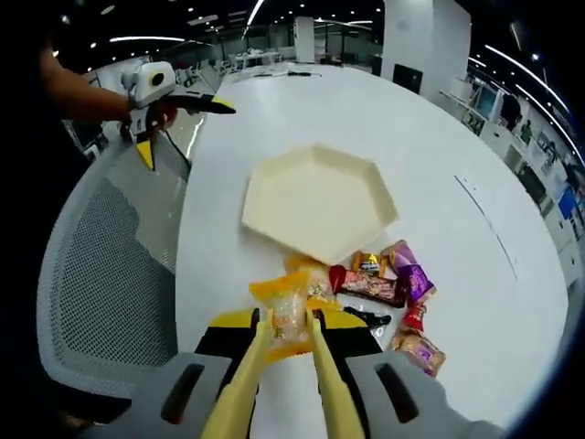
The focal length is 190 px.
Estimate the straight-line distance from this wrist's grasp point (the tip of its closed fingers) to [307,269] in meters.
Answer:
0.077

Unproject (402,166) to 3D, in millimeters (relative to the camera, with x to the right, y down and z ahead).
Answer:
(234, -118, 335)

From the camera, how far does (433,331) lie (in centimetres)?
15.7

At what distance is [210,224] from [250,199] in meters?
0.073

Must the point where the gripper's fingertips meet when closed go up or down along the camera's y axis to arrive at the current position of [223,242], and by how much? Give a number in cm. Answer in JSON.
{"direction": "up", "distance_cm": 3.1}

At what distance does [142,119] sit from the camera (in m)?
0.188

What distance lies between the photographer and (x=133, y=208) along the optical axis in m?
0.235

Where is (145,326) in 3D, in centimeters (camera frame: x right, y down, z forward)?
(-17.4, 12.5, 16.3)

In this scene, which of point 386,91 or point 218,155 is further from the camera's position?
point 386,91

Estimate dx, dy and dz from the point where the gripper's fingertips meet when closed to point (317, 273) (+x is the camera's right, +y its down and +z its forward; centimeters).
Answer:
(1.9, -0.3, 7.1)

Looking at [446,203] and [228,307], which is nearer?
[228,307]

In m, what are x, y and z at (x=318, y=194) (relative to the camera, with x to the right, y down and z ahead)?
(0.045, -0.045, 0.287)

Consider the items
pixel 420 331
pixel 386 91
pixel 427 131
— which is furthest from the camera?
pixel 386 91

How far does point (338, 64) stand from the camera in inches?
166.40

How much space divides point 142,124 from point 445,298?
48.1 centimetres

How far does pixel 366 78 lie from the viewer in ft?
3.180

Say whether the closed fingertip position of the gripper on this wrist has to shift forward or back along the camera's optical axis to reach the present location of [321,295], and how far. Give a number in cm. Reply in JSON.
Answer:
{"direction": "forward", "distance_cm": 5.3}

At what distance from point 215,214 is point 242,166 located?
117 mm

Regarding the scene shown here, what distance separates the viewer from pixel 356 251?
22.5 cm

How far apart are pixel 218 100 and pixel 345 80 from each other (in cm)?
94.1

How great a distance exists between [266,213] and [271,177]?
0.238 feet

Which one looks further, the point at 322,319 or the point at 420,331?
the point at 420,331

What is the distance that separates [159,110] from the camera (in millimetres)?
222

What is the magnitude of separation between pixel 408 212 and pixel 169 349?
1.282 feet

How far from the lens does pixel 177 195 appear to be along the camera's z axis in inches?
13.02

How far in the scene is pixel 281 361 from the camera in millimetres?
161

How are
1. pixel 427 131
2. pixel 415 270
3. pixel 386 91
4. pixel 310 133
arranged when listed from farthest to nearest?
pixel 386 91
pixel 427 131
pixel 310 133
pixel 415 270
